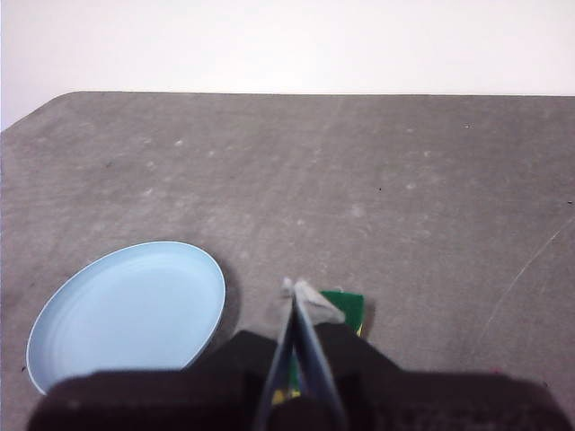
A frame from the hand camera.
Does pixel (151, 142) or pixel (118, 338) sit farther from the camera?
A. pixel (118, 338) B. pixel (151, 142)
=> B. pixel (151, 142)
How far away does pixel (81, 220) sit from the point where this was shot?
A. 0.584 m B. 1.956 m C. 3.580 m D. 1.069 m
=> A. 0.584 m
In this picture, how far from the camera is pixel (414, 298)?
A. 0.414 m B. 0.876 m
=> A. 0.414 m
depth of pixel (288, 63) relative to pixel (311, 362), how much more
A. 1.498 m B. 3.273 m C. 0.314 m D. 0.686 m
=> D. 0.686 m
